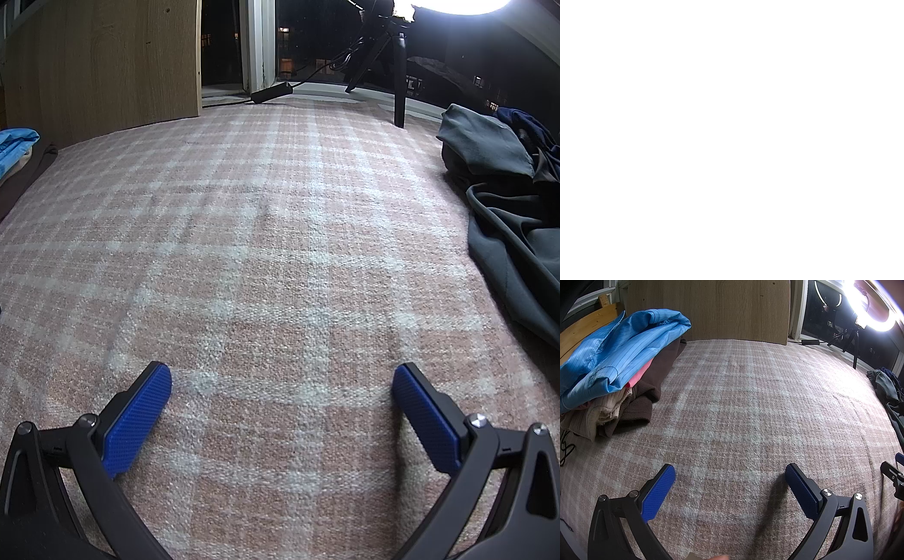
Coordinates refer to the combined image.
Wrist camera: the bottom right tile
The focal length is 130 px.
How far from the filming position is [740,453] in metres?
0.114

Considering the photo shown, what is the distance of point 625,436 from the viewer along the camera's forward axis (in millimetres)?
120

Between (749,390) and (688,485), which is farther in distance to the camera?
(749,390)

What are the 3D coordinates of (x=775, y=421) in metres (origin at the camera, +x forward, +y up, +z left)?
(0.138, 0.004, -0.049)

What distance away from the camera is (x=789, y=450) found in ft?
0.384

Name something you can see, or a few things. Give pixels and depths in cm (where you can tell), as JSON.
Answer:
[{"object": "blue striped garment", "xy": [620, 342]}, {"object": "tripod", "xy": [856, 348]}, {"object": "pink plaid blanket", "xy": [743, 409], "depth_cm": 14.7}, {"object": "wooden board", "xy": [710, 308]}]

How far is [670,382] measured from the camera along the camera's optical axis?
0.593ft

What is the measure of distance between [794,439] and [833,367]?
307 millimetres

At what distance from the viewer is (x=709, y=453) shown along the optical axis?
0.113m

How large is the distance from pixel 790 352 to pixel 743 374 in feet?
0.606

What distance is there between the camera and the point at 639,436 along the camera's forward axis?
0.394 ft

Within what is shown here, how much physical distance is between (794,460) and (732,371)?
156mm

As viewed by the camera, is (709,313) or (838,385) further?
(709,313)

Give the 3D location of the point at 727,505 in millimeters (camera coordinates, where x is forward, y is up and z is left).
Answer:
(88, -61, 2)

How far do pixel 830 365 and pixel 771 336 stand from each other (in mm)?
190

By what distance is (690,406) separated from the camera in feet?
0.483

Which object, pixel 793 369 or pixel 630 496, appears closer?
pixel 630 496

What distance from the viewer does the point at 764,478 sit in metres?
0.101
